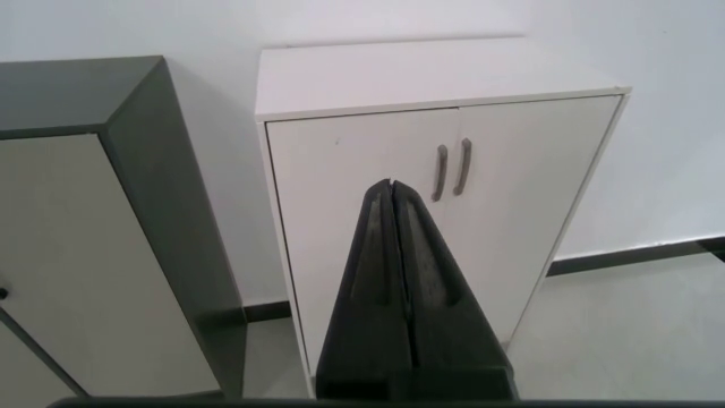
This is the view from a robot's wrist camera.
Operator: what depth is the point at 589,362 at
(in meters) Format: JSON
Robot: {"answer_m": 0.983}
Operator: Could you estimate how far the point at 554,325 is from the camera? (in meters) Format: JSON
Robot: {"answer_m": 1.051}
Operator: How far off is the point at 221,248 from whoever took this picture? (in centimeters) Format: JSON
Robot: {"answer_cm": 85.9}
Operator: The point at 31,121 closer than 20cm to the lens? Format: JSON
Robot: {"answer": false}
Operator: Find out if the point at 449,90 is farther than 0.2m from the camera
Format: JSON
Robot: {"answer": true}
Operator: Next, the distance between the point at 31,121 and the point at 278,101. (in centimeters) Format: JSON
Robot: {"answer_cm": 27.0}
